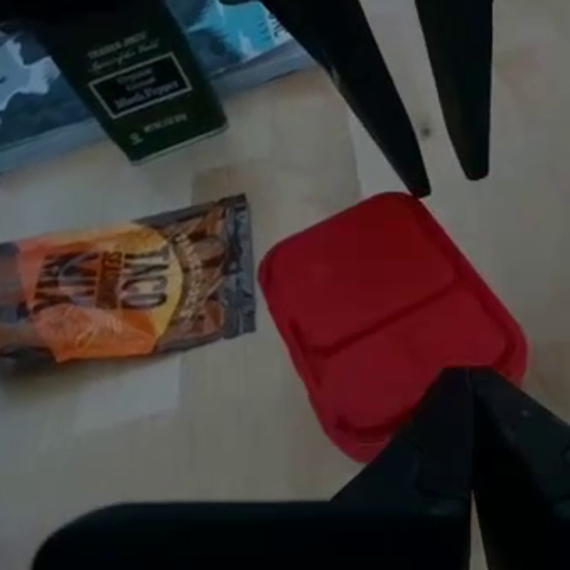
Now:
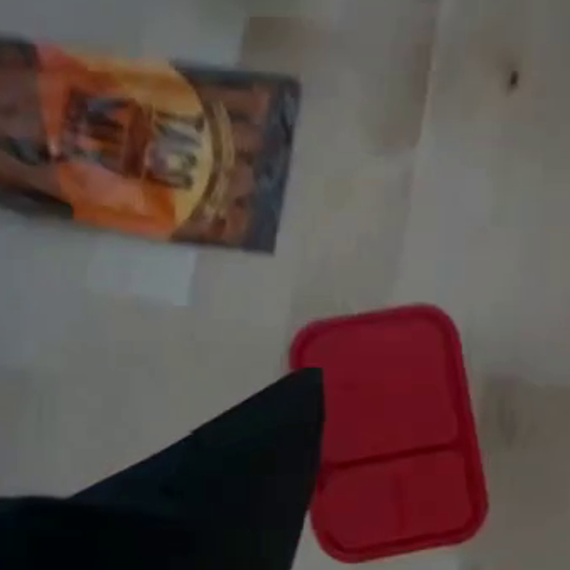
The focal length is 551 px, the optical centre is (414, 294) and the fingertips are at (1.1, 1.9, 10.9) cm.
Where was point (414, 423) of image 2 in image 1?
[405, 281]
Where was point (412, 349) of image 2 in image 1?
[384, 229]
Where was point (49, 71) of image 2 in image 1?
[26, 253]
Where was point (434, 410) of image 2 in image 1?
[424, 265]
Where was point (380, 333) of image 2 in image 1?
[345, 226]
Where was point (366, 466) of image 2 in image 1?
[365, 336]
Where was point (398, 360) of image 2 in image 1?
[371, 239]
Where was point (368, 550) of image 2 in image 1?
[389, 422]
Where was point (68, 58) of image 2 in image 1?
[42, 241]
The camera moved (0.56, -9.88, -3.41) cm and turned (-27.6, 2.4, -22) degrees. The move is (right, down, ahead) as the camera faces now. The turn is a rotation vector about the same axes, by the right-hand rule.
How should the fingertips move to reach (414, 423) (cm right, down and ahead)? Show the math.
Same point in image 1: (405, 281)
Lens distortion: small
Without the rotation = (405, 281) rotated by (27.6, -2.4, 22) degrees = (442, -11)
Disparity in y = -11 - 423 = -434 px
Pixels from centre = -11 - 294 = -305 px
Depth = (focal length · move down - pixels from centre · move ahead) / disparity = (551 · (-9.88) - (-305) · (-3.41)) / (-434) = (-5443.88 - 1040.05) / (-434) = -6483.93 / (-434) = 14.9 cm
Right of the camera = (x - centre x) · depth / focal length = (414 - 414) · 14.9 / 551 = 0.0 cm
Down from the camera = (y - centre y) · depth / focal length = (423 - 294) · 14.9 / 551 = 3.5 cm
From the fingertips = (right, down, depth) - fingertips = (0.0, 3.5, 14.9) - (1.1, 1.9, 10.9) = (-1.1, 1.6, 4.0) cm
Between the fingers? no
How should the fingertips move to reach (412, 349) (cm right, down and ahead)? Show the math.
Same point in image 1: (384, 229)
Lens distortion: small
Without the rotation = (384, 229) rotated by (27.6, -2.4, 22) degrees = (443, -89)
Disparity in y = -89 - 349 = -438 px
Pixels from centre = -89 - 294 = -383 px
Depth = (focal length · move down - pixels from centre · move ahead) / disparity = (551 · (-9.88) - (-383) · (-3.41)) / (-438) = (-5443.88 - 1306.03) / (-438) = -6749.91 / (-438) = 15.4 cm
Right of the camera = (x - centre x) · depth / focal length = (412 - 414) · 15.4 / 551 = -0.1 cm
Down from the camera = (y - centre y) · depth / focal length = (349 - 294) · 15.4 / 551 = 1.5 cm
From the fingertips = (right, down, depth) - fingertips = (-0.1, 1.5, 15.4) - (1.1, 1.9, 10.9) = (-1.2, -0.4, 4.5) cm
Between the fingers? no
